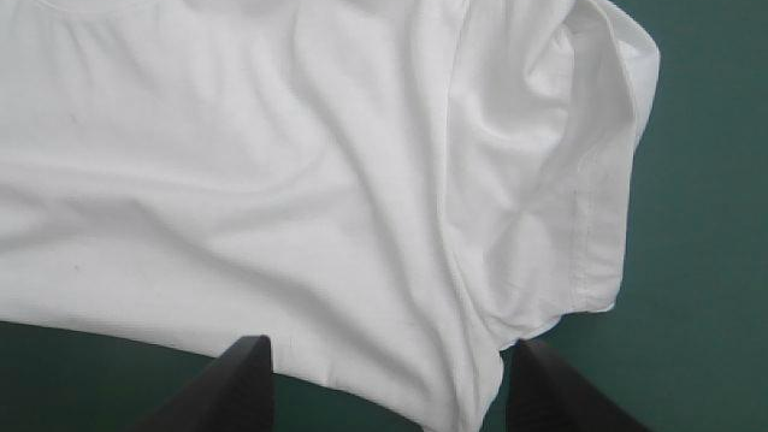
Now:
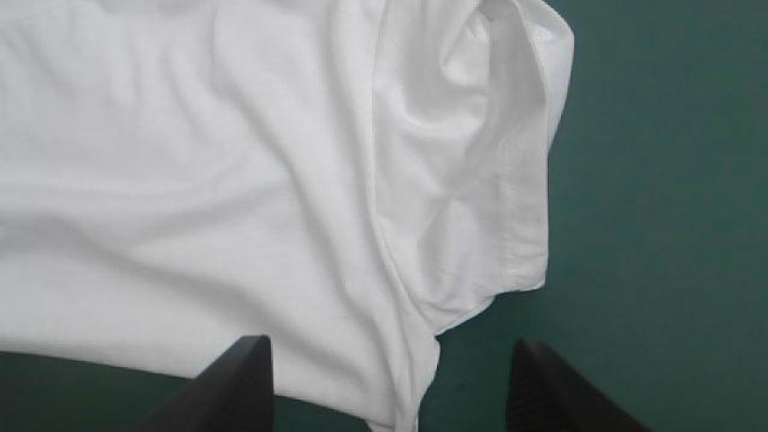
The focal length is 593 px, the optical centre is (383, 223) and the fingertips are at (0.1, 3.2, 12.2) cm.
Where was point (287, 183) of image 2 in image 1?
[358, 186]
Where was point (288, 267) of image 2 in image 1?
[356, 269]
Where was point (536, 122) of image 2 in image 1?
[621, 139]
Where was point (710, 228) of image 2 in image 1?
out of view
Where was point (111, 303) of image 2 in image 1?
[183, 291]
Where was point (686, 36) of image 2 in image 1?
out of view
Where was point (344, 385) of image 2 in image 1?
[408, 391]
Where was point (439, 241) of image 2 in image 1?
[509, 254]
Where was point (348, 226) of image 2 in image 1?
[416, 233]
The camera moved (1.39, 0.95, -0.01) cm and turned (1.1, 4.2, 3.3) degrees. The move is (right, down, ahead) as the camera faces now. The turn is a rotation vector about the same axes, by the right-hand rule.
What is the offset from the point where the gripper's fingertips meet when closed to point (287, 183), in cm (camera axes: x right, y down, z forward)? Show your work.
In image 1: (358, 186)
Lens distortion: small
Without the rotation = (358, 186) rotated by (-1.1, -4.2, -3.3) degrees = (313, 200)
Shift in x = 313 - 287 = 26 px
Pixels from centre = 313 - 383 = -70 px
Depth = (focal length · move right - pixels from centre · move ahead) / shift = (593 · 1.39 - (-70) · (-0.01)) / 26 = (824.27 - 0.7) / 26 = 823.57 / 26 = 31.7 cm
Right of the camera = (x - centre x) · depth / focal length = (287 - 383) · 31.7 / 593 = -5.1 cm
Down from the camera = (y - centre y) · depth / focal length = (183 - 223) · 31.7 / 593 = -2.1 cm
Offset = (right, down, depth) - fingertips = (-5.1, -2.1, 31.7) - (0.1, 3.2, 12.2) = (-5.2, -5.3, 19.5) cm
Is that point where the fingertips would close? no
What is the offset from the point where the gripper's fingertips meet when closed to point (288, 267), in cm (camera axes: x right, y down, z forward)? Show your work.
In image 1: (356, 269)
Lens distortion: small
Without the rotation = (356, 269) rotated by (-1.1, -4.2, -3.3) degrees = (315, 284)
Shift in x = 315 - 288 = 27 px
Pixels from centre = 315 - 383 = -68 px
Depth = (focal length · move right - pixels from centre · move ahead) / shift = (593 · 1.39 - (-68) · (-0.01)) / 27 = (824.27 - 0.68) / 27 = 823.59 / 27 = 30.5 cm
Right of the camera = (x - centre x) · depth / focal length = (288 - 383) · 30.5 / 593 = -4.9 cm
Down from the camera = (y - centre y) · depth / focal length = (267 - 223) · 30.5 / 593 = 2.3 cm
Offset = (right, down, depth) - fingertips = (-4.9, 2.3, 30.5) - (0.1, 3.2, 12.2) = (-5.0, -0.9, 18.3) cm
Is that point where the fingertips would close? no
